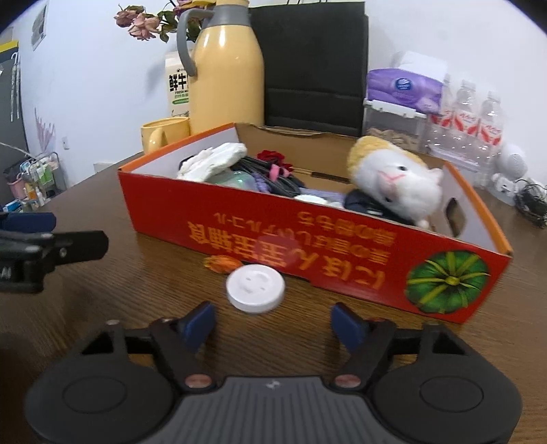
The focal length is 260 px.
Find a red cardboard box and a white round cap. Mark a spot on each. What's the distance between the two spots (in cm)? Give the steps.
Red cardboard box: at (307, 235), depth ≈ 15.8 cm
White round cap: at (255, 289), depth ≈ 17.2 cm
Offset across the image ≈ 4.9 cm
Depth offset = 17.2 - 15.8 = 1.4 cm
Total distance = sqrt(offset across the image^2 + depth offset^2) = sqrt(4.9^2 + 1.4^2) = 5.1 cm
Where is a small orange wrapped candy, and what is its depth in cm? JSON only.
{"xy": [222, 264], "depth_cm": 19.2}
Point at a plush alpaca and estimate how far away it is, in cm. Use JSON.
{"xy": [396, 174], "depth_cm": 16.5}
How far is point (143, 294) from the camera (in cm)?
17.4
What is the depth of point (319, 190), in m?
0.305
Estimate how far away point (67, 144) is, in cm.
104.7
